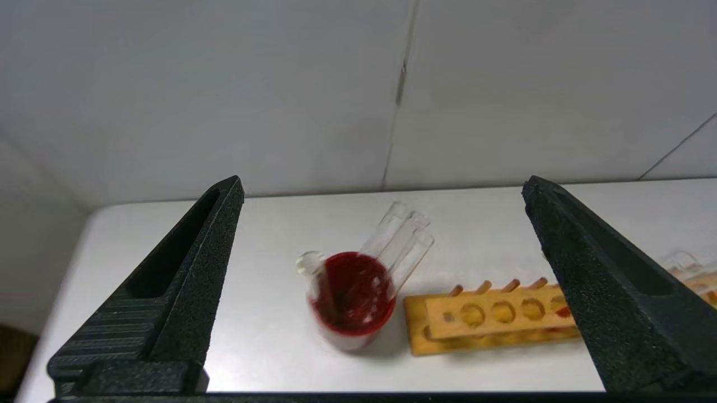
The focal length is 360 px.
Prompt: Please tell me whether the spot at (404,83) or the spot at (571,167) is farther from the camera.
Response: The spot at (571,167) is farther.

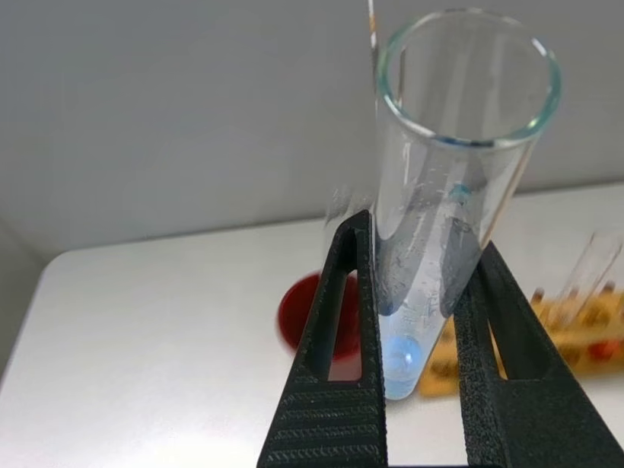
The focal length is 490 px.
Prompt: Please tell me whether the spot at (325,205) or the spot at (139,103) is farther from the camera.
Response: The spot at (325,205) is farther.

